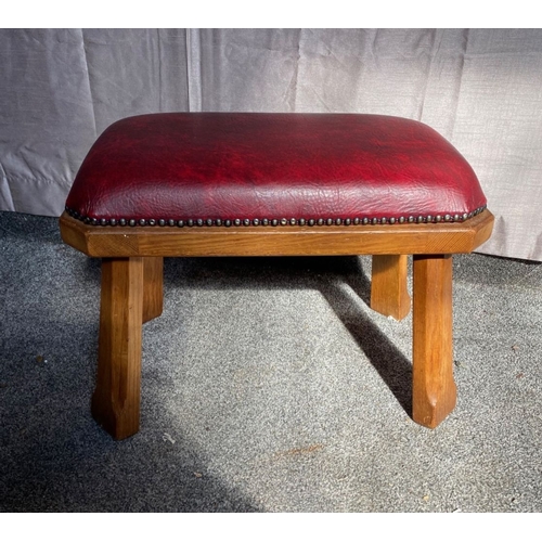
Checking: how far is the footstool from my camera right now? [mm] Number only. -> 1056
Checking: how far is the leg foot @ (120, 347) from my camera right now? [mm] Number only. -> 1127
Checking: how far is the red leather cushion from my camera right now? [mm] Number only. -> 1053
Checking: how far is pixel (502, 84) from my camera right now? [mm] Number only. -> 1494
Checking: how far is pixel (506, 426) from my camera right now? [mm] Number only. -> 1181
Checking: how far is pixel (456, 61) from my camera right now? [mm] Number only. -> 1501
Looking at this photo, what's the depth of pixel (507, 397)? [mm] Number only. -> 1238
